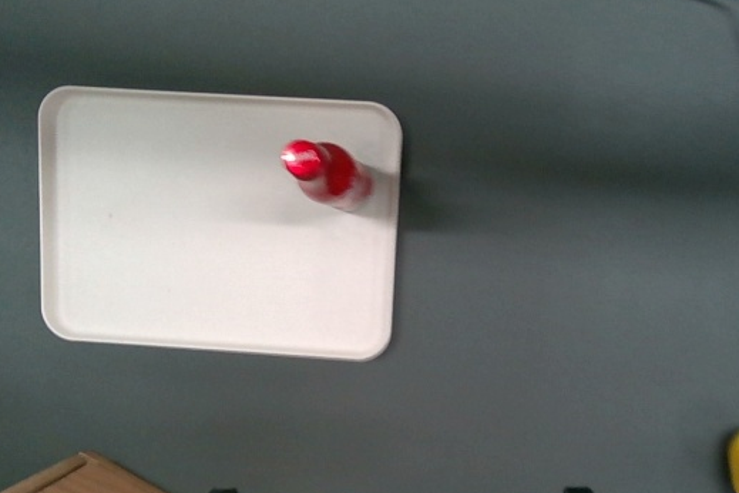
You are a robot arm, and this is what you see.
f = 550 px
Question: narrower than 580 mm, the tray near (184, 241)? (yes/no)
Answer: Yes.

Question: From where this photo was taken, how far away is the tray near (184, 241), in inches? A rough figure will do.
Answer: Roughly 23 in from the viewpoint.

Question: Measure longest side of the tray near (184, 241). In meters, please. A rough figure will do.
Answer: That's around 0.38 m.

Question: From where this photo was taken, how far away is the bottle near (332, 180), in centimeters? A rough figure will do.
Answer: I'd say 42 cm.

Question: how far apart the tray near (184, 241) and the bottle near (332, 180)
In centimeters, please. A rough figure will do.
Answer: About 25 cm, straight-line.

